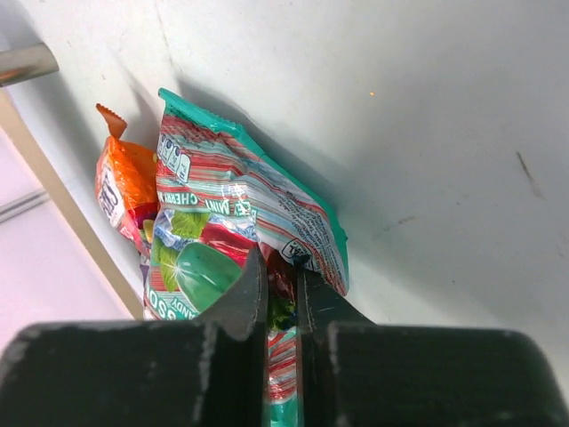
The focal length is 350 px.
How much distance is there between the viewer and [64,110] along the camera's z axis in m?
0.376

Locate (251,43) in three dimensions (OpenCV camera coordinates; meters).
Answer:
(-0.014, -0.062, 0.125)

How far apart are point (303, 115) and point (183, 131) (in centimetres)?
6.1

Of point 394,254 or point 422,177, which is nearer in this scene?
point 422,177

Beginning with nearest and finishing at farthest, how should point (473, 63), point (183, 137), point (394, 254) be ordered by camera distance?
1. point (473, 63)
2. point (394, 254)
3. point (183, 137)

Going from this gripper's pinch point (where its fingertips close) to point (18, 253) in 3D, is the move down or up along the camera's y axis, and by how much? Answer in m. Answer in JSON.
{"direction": "down", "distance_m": 0.079}

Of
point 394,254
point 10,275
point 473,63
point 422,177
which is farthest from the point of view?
point 10,275

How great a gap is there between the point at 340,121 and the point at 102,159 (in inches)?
6.75

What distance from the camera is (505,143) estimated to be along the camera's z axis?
8.4cm

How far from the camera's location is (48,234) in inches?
35.28

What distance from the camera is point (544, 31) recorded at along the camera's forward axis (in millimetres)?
68

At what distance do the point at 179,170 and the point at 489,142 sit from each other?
12.0 centimetres

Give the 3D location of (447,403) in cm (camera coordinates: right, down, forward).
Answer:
(1.4, 1.6, 2.9)

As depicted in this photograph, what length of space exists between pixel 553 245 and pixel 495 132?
1.32 inches

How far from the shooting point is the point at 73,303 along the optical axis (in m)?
0.866

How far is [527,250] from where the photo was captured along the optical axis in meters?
0.094

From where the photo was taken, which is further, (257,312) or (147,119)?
(147,119)

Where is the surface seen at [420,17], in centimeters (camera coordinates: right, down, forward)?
(3.1, -4.7, 8.2)

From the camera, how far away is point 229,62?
0.139 m

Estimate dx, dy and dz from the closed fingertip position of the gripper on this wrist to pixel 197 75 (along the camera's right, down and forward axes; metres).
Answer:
(-0.041, -0.082, 0.010)

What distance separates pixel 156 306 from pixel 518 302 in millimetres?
160

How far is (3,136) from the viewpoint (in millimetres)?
297

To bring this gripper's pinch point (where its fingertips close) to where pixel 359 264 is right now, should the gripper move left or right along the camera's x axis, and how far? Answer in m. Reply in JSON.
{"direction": "right", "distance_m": 0.032}

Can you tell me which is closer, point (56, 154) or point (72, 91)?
point (72, 91)

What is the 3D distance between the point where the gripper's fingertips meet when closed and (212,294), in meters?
0.039

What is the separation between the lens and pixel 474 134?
8.8 cm
